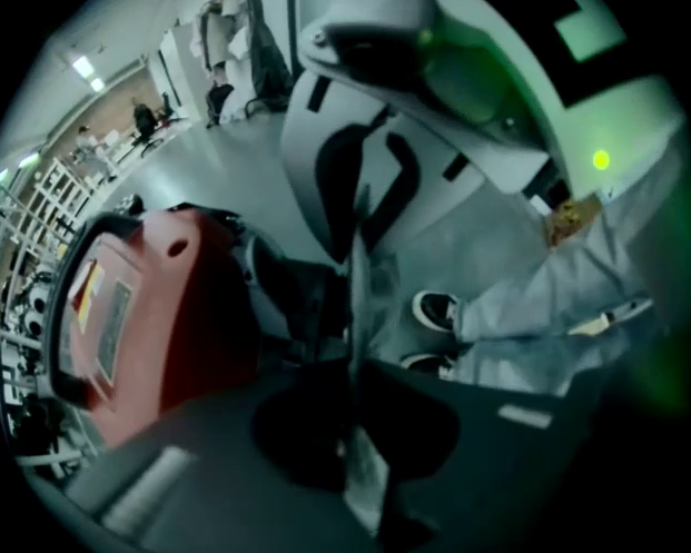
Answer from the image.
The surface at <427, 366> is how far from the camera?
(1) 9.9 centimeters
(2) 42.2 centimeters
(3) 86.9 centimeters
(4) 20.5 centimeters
(2) 42.2 centimeters

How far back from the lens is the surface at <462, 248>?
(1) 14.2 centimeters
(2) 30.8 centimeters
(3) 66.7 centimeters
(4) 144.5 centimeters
(3) 66.7 centimeters

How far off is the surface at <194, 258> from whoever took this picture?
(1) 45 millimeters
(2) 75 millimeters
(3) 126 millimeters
(2) 75 millimeters

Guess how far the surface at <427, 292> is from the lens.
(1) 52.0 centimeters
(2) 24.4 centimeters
(1) 52.0 centimeters

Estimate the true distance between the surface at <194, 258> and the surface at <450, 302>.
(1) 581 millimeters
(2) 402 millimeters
(1) 581 millimeters

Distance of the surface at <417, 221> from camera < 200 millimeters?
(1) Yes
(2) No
(1) Yes

